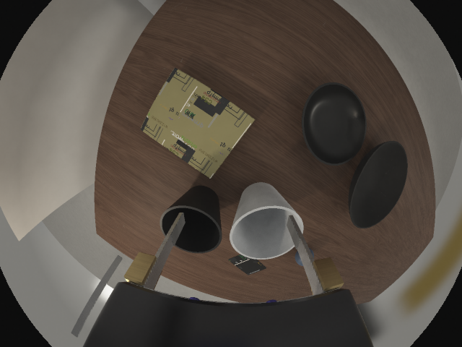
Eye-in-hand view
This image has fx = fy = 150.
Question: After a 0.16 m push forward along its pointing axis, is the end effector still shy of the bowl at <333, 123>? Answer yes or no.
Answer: No

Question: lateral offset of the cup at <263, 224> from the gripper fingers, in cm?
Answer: Estimate: 4.5 cm right.

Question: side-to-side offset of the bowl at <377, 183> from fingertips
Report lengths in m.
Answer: That's 0.304 m right.

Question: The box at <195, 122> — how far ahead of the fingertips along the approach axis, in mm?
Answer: I'd say 81 mm.

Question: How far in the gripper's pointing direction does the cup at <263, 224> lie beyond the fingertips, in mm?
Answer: About 84 mm, forward only.

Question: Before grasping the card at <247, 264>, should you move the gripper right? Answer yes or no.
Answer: Yes

